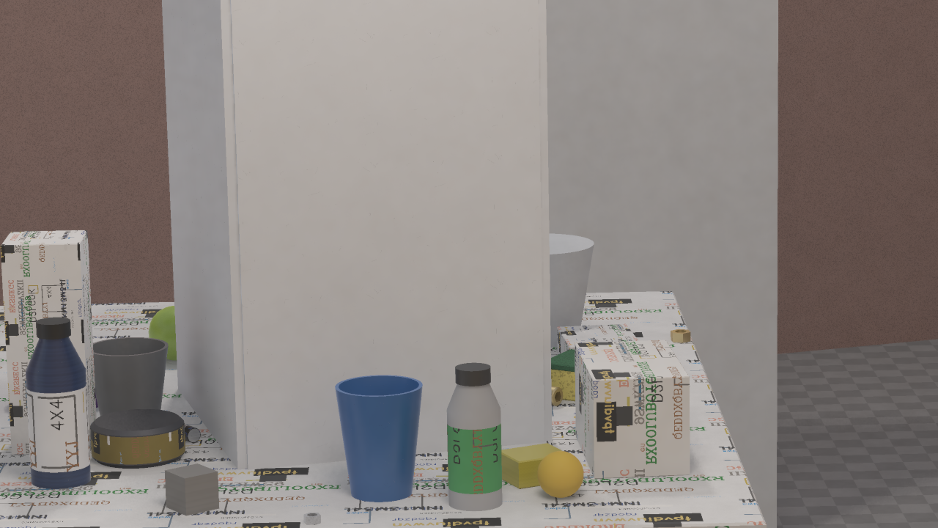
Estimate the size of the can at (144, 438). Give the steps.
Real size ≈ 8.4 cm
Opposite edges: (91, 438), (185, 438)
Apparent size = 185 - 91 = 94 px
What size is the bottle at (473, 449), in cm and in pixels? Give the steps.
Real size ≈ 12.5 cm
Opposite edges: (472, 363), (475, 510)
Apparent size = √((475 - 472)² + (510 - 363)²) = 147 px
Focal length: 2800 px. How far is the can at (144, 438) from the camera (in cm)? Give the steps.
Distance = focal length · real size / apparent size = 2800 · 8.4 / 94 = 250.2 cm
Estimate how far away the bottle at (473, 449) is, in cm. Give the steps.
Distance = focal length · real size / apparent size = 2800 · 12.5 / 147 = 238.1 cm
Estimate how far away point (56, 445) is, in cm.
244.5
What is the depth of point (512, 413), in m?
2.560
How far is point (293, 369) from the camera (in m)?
2.495
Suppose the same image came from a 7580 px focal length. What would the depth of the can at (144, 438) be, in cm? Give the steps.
Distance = focal length · real size / apparent size = 7580 · 8.4 / 94 = 677.4 cm
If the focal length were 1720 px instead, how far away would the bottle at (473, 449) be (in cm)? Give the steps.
Distance = focal length · real size / apparent size = 1720 · 12.5 / 147 = 146.3 cm
